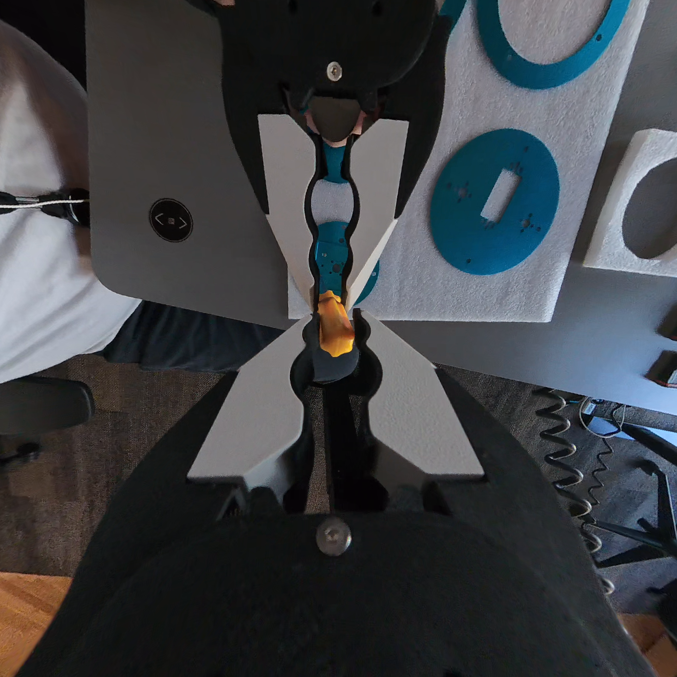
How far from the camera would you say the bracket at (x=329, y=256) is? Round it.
About 26 centimeters
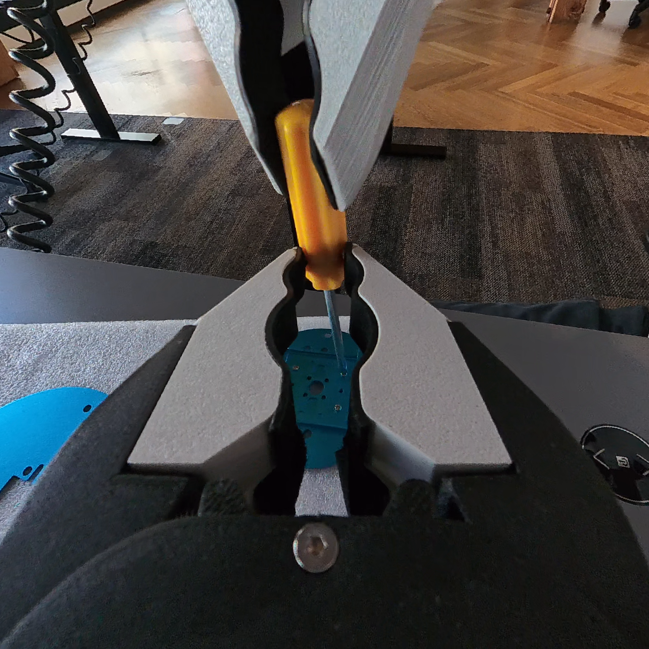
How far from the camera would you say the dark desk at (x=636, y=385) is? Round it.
About 20 centimeters
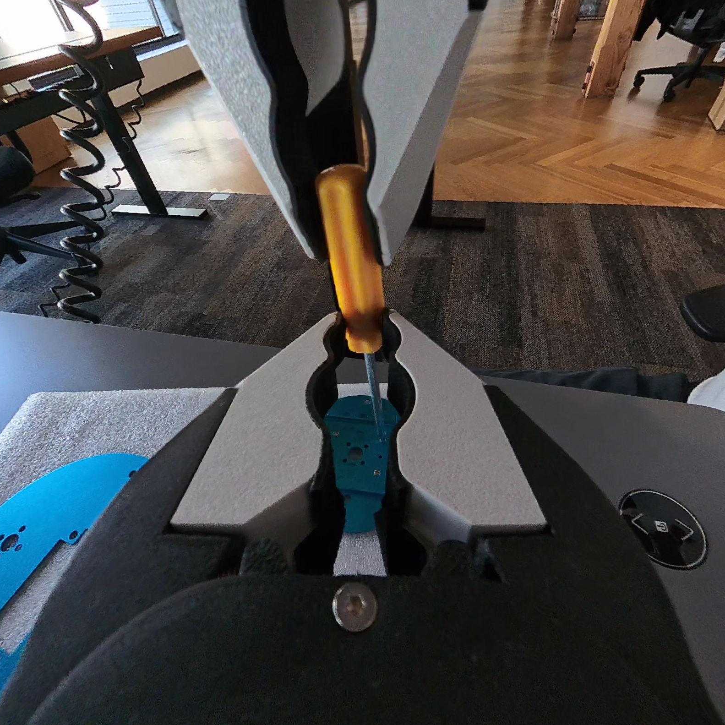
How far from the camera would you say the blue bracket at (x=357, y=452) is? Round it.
About 21 centimeters
